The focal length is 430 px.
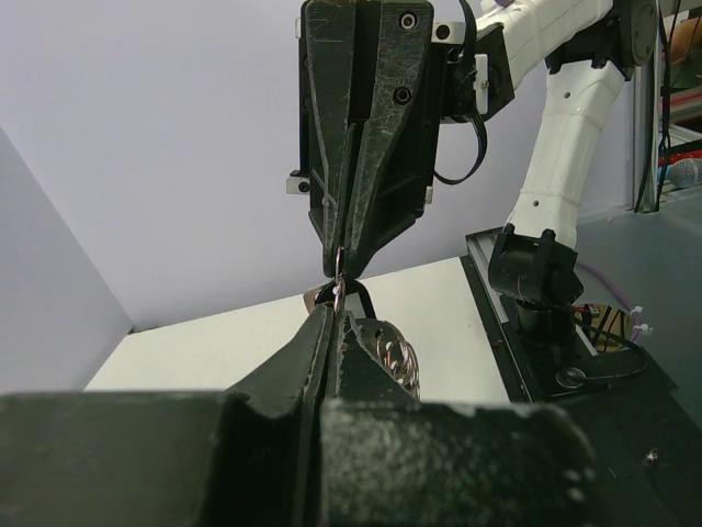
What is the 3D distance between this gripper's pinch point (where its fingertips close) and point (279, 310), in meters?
0.67

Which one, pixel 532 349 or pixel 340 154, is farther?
pixel 532 349

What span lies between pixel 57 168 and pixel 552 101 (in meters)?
0.82

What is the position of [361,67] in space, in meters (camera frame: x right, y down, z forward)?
(0.006, -0.089, 0.191)

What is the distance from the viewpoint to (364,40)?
190mm

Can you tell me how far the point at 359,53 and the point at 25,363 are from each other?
0.77 m

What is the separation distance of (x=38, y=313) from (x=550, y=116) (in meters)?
0.83

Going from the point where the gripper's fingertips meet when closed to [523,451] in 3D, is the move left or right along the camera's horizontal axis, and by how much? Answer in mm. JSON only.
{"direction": "right", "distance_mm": 18}

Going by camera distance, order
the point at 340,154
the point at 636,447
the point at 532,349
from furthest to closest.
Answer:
1. the point at 532,349
2. the point at 636,447
3. the point at 340,154

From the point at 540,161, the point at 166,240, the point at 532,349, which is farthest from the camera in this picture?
the point at 166,240

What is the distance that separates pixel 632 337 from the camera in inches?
19.83

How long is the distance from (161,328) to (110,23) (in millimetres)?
549

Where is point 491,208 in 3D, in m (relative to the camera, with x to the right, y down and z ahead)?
(0.260, -0.109, 0.782)

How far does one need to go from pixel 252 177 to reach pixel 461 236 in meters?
0.40

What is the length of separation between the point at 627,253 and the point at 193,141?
0.72 m

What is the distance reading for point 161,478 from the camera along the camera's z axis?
0.03 m

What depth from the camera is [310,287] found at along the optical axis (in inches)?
34.62

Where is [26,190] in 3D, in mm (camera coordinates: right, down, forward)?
(-577, -140, 764)

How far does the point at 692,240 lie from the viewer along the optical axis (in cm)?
61.7

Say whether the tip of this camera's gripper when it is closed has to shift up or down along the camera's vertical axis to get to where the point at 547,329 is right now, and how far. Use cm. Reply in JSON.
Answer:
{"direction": "down", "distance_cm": 5.6}

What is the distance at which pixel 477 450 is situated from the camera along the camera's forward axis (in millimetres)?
31

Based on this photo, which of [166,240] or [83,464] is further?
[166,240]

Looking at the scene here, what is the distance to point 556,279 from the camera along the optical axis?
17.73 inches

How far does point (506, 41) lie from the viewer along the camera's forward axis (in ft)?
1.08

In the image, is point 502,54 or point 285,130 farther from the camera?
point 285,130

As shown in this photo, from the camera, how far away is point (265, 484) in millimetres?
48

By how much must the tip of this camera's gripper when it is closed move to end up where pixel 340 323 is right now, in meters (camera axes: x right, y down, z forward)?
(0.003, -0.001, -0.023)
